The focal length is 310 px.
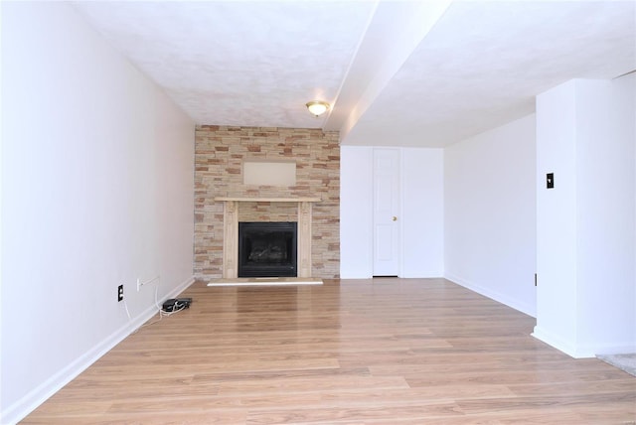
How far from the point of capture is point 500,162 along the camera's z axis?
3.55 meters

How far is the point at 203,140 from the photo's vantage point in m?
4.54

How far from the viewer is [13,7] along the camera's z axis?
1.45 m

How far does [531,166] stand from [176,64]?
3.38 metres

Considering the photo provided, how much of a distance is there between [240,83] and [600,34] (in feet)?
8.40

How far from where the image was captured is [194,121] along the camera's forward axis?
4305 millimetres

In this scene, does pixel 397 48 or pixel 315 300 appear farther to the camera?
pixel 315 300

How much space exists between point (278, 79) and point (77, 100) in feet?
5.03

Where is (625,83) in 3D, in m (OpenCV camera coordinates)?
(2.22, -0.93, 2.27)

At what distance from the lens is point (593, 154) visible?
222 cm

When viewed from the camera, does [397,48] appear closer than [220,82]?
Yes

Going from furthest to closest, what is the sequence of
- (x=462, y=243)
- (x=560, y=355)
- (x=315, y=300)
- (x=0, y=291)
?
(x=462, y=243) → (x=315, y=300) → (x=560, y=355) → (x=0, y=291)

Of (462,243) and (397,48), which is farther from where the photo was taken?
(462,243)

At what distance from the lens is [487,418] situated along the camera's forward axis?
1.54 meters

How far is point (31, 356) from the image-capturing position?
5.13ft

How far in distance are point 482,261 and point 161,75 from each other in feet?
13.2

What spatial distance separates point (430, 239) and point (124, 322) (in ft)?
13.4

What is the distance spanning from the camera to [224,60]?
2.44 metres

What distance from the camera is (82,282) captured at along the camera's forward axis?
195cm

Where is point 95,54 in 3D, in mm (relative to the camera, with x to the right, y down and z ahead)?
(-1469, -1048, 2074)

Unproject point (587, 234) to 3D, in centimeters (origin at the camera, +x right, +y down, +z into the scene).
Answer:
(190, 16, 221)

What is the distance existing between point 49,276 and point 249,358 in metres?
1.26

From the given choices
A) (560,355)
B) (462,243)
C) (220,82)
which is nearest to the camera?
(560,355)
